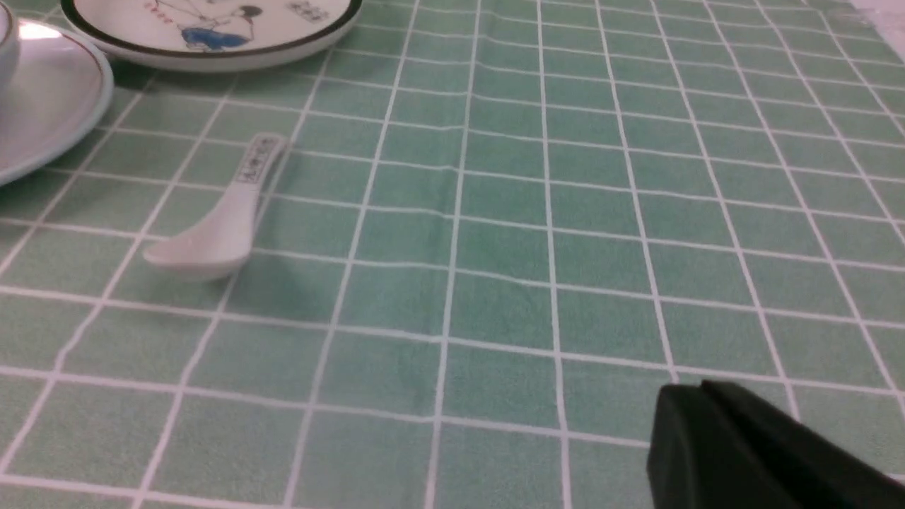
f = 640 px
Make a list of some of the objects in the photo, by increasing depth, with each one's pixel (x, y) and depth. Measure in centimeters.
1. white ceramic spoon: [216, 247]; 28.4 cm
2. white saucer: [61, 86]; 35.8 cm

